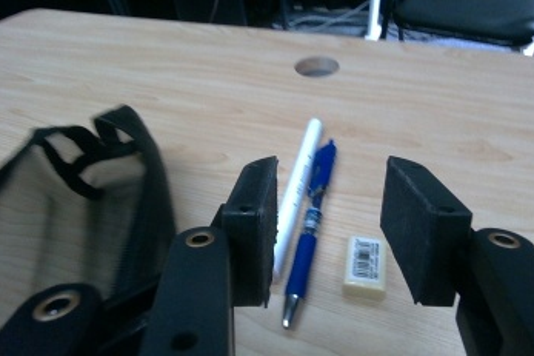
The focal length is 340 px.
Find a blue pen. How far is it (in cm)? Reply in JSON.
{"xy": [323, 157], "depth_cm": 25.1}
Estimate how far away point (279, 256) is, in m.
0.194
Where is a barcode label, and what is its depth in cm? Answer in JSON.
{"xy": [365, 270], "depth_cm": 18.1}
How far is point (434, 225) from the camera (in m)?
0.071
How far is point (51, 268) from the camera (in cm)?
20.7
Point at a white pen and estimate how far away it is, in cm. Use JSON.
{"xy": [299, 178], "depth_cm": 23.5}
